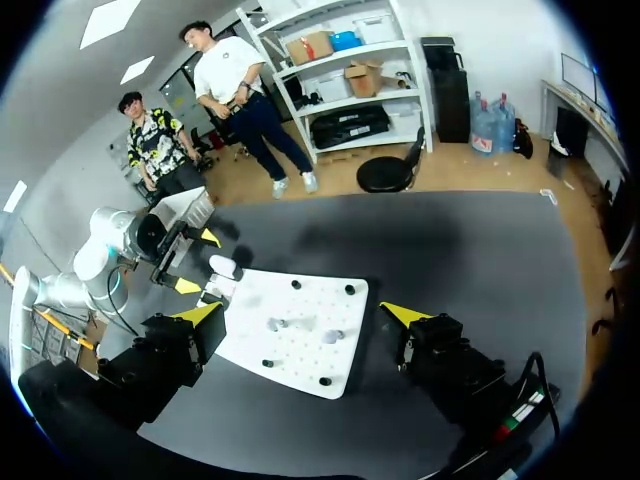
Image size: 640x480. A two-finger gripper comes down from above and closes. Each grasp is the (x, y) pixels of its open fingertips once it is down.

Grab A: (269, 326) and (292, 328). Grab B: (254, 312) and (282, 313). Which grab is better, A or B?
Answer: A

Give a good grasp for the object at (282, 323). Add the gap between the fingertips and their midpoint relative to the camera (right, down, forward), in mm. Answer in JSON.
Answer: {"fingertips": [[261, 328], [301, 326]], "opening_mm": 60, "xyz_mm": [-37, 126, 261]}

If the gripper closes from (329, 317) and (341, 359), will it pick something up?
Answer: Yes

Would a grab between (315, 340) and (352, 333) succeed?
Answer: Yes

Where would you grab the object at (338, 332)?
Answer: [[331, 324], [336, 352]]

